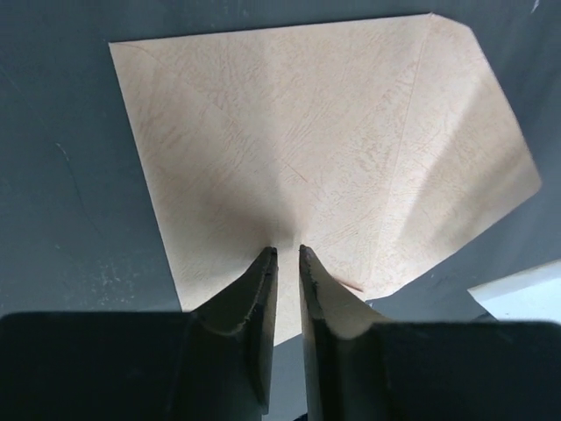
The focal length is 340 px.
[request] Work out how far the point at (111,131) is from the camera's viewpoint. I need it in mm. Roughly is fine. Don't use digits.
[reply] Ninety-three millimetres
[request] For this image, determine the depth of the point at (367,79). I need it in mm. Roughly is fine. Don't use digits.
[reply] One hundred twenty-nine millimetres
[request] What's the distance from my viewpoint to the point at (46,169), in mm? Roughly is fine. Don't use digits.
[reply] Ninety-one millimetres
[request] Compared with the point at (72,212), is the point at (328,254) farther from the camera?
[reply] Yes
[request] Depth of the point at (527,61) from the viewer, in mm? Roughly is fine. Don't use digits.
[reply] One hundred seventy-two millimetres
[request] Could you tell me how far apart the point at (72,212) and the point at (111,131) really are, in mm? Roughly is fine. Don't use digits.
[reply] Twenty-eight millimetres
